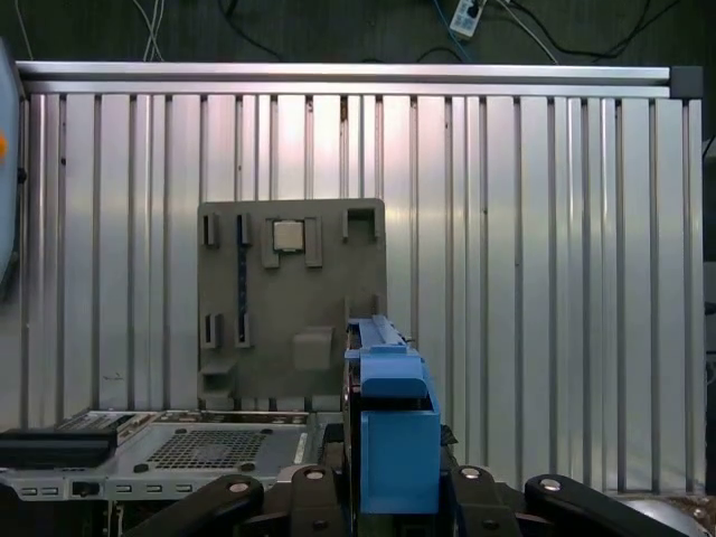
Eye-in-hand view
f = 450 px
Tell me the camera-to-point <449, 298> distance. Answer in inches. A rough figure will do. 20 inches
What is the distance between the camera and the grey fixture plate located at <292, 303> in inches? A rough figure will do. 19 inches
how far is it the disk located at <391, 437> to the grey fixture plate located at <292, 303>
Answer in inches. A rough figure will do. 15 inches
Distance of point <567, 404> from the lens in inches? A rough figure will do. 20 inches
